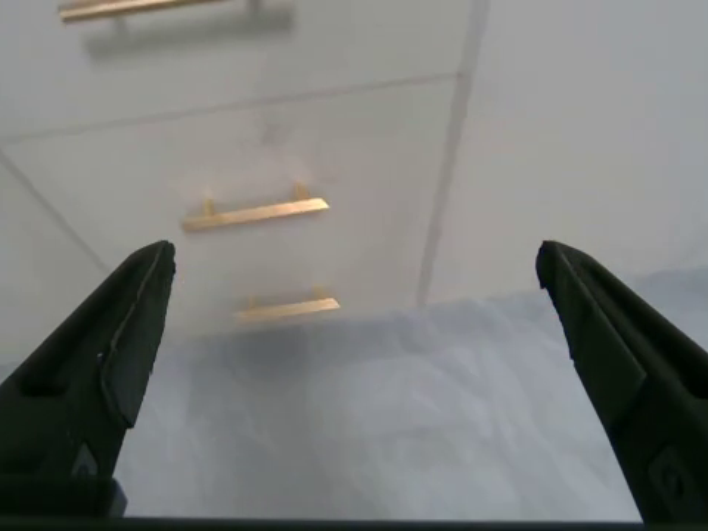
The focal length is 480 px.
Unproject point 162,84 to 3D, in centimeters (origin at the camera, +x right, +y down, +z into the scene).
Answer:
(-16.4, -15.5, 39.9)

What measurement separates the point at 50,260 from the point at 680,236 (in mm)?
952

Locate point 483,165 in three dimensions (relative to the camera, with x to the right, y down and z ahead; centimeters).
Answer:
(14.6, -11.5, 56.5)

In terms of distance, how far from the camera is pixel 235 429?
2.686ft

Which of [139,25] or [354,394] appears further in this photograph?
[354,394]

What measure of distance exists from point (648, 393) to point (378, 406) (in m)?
0.78

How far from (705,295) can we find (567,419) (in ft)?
1.21

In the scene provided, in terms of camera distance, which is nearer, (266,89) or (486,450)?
(266,89)

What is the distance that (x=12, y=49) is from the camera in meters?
0.34

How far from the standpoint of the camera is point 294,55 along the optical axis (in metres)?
0.41

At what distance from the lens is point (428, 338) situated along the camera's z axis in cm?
89.1

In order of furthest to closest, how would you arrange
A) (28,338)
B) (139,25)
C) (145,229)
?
1. (28,338)
2. (145,229)
3. (139,25)

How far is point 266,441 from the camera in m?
0.81

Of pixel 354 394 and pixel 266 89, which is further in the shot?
pixel 354 394

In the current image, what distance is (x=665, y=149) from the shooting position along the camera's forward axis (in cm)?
60.4

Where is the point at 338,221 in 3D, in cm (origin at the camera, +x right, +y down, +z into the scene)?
(-2.3, -5.6, 61.1)

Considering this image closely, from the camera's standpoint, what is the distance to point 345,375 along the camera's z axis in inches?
33.92

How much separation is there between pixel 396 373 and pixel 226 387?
304mm

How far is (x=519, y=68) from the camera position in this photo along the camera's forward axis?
0.45 metres

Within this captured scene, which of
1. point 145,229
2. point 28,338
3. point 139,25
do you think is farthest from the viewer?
point 28,338

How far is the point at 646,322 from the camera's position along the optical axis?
0.09m

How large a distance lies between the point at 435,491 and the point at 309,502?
0.670ft

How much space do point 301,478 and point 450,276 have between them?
411 mm
